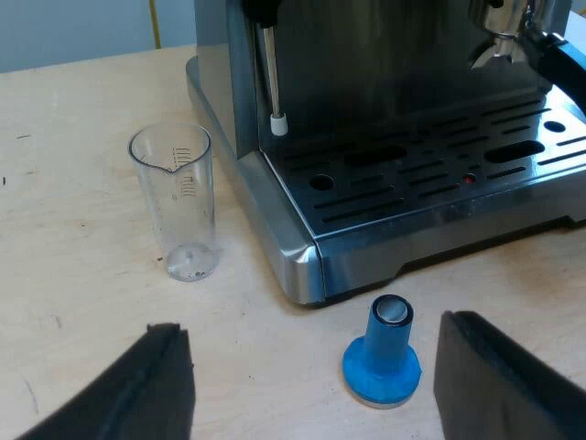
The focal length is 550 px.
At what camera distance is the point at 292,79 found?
426 mm

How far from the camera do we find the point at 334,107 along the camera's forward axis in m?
0.46

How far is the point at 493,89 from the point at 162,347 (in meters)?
0.48

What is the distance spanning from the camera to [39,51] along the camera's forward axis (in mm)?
973

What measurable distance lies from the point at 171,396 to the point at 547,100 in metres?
0.51

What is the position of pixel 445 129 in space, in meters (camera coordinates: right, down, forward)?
(0.125, -0.090, 0.483)

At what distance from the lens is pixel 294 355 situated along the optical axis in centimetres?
38.0

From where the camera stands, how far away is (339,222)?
39.3cm

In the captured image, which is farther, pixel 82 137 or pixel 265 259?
pixel 82 137

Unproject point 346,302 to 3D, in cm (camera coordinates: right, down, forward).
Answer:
(3.4, 5.1, 41.4)

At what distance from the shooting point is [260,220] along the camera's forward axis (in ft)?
1.34

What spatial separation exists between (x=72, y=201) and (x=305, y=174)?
0.21 meters

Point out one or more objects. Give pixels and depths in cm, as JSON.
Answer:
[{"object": "blue tamper", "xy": [383, 356], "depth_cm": 33.5}, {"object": "espresso machine", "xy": [439, 234], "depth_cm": 40.7}, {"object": "desk", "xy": [73, 137], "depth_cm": 55.8}]

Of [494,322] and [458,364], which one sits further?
[494,322]

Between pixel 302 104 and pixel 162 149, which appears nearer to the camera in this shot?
pixel 162 149

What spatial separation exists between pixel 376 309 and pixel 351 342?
0.07 meters

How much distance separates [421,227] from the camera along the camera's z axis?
0.40 metres

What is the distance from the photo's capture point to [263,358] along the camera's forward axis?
14.88 inches
